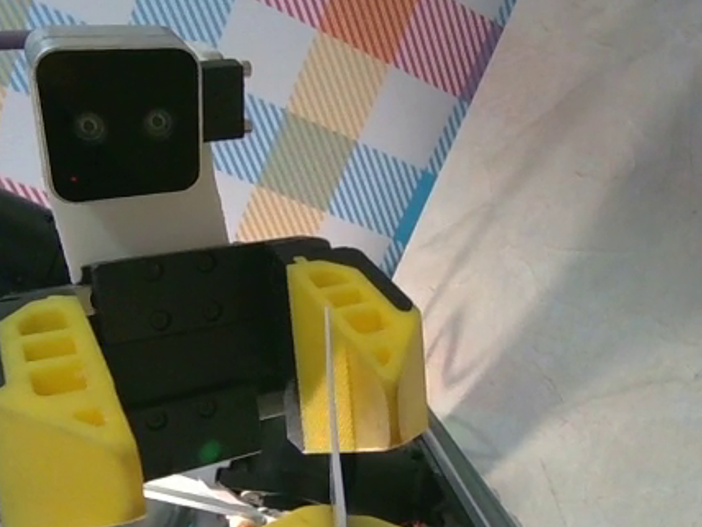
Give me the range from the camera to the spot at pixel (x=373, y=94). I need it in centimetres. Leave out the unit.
71.8
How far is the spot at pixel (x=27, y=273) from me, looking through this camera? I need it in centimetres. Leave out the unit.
23.7
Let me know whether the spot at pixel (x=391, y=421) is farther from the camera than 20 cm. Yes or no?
No.
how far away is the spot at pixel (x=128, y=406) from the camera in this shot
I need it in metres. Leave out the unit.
0.188
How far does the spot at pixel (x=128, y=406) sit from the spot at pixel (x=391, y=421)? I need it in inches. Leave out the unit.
3.5
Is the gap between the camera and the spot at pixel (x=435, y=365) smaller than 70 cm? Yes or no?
Yes.
